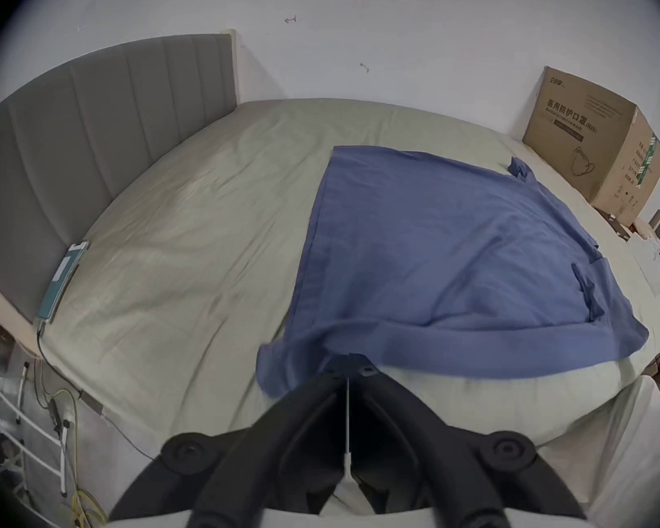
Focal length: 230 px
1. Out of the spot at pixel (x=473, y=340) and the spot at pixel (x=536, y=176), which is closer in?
The spot at pixel (x=473, y=340) sits closer.
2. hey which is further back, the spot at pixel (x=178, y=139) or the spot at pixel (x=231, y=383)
It's the spot at pixel (x=178, y=139).
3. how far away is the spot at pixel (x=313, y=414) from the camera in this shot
Its depth is about 67 mm.
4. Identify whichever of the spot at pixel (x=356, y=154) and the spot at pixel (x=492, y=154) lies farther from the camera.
The spot at pixel (x=492, y=154), it's more distant.
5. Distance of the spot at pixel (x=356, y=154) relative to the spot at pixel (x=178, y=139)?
My estimate is 545 mm.
